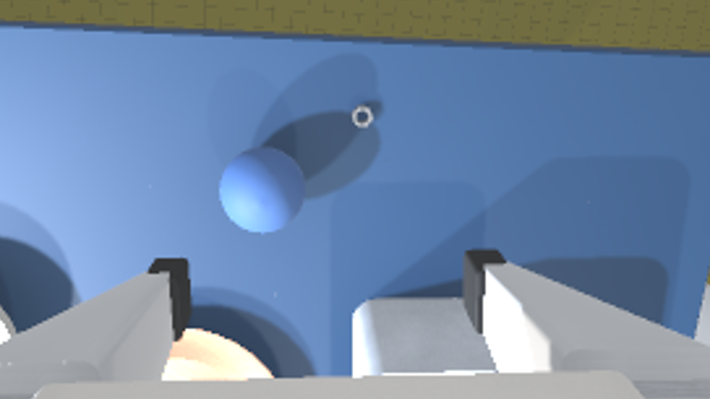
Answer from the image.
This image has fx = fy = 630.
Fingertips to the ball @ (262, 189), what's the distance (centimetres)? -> About 22.1 centimetres from the ball @ (262, 189).
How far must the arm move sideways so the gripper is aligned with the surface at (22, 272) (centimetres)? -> 21.9 centimetres to the left to line up with the surface at (22, 272).
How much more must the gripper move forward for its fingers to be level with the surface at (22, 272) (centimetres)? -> 27.0 centimetres more.
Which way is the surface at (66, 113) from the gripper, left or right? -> Going by the photo, left.
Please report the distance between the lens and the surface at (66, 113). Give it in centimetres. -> I'd say 43.6 centimetres.
